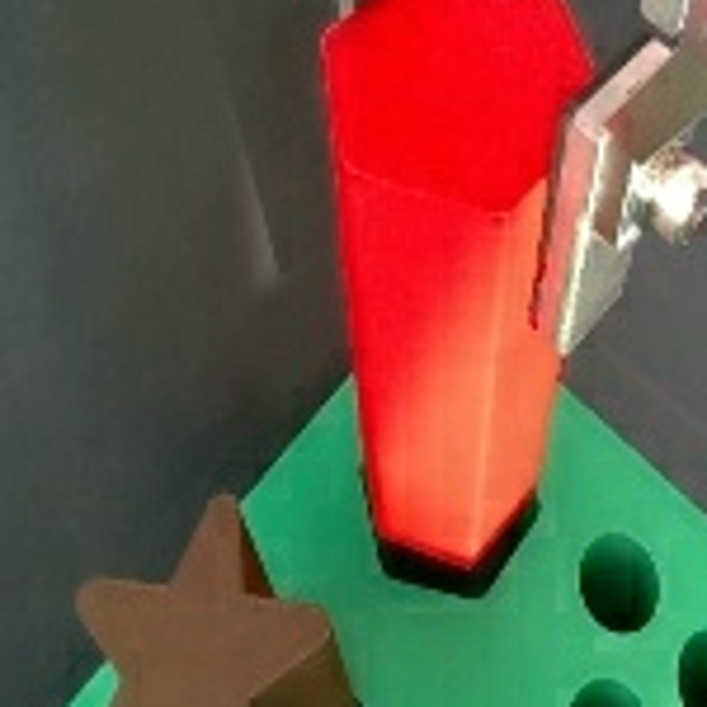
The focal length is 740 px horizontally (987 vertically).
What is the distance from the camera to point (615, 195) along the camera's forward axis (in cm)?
10.3

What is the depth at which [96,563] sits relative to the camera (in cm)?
23.2

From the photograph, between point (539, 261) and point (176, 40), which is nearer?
point (539, 261)

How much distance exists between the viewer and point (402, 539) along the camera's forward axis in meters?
0.192

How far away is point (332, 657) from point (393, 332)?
56 mm

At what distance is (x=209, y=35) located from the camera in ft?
0.797

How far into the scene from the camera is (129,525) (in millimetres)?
236

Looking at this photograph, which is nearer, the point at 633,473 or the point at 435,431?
the point at 435,431

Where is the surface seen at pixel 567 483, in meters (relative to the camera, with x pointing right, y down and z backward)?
(0.063, 0.029, -0.212)

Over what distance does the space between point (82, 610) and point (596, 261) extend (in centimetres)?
11.7

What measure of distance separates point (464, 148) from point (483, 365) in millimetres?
31

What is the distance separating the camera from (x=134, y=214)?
23.5 cm

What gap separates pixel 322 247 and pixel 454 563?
0.105 meters

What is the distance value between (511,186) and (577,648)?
0.383ft

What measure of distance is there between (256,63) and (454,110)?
0.145 metres

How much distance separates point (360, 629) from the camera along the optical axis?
0.202 metres

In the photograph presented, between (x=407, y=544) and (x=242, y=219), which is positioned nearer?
(x=407, y=544)

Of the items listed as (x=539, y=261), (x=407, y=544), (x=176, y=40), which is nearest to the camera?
(x=539, y=261)

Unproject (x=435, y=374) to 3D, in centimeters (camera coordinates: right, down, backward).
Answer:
(1.6, 0.3, -14.0)

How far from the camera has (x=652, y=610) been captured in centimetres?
20.0

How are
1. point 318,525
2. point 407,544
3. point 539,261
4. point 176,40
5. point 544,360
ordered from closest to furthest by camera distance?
1. point 539,261
2. point 544,360
3. point 407,544
4. point 318,525
5. point 176,40

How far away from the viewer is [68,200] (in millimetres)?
226

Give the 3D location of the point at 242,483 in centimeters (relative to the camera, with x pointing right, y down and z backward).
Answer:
(-3.6, 3.2, -25.2)
